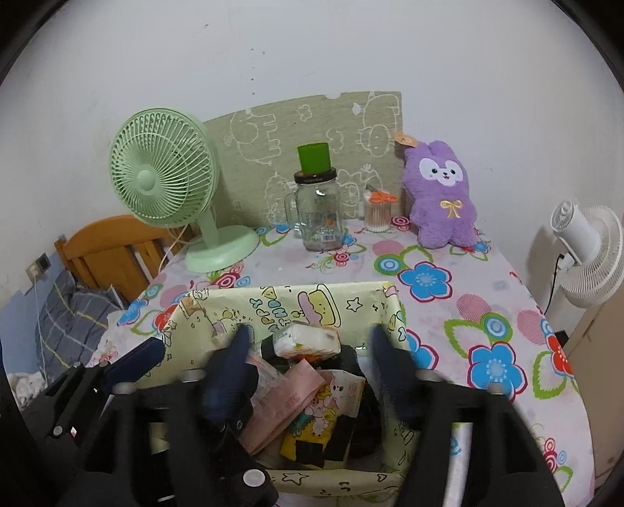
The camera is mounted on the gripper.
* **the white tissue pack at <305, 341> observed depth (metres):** 0.171
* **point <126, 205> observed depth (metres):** 0.336
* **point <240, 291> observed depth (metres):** 0.206
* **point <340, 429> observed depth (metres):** 0.126
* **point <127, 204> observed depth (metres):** 0.334
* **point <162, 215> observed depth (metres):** 0.338
